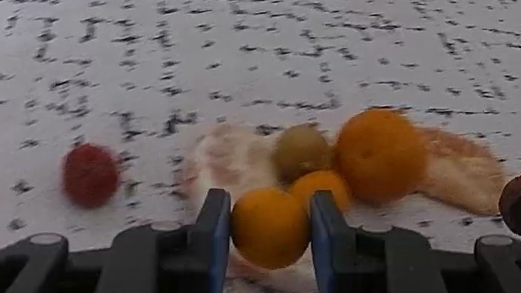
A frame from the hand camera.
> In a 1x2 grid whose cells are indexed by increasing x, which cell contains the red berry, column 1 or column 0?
column 0
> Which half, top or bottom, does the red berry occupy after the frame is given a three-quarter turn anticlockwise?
top
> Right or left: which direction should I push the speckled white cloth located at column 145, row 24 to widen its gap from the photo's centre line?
left
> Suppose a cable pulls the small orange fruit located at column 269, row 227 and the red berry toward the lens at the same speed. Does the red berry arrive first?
no
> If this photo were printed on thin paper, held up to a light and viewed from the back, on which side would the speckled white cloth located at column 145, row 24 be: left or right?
right
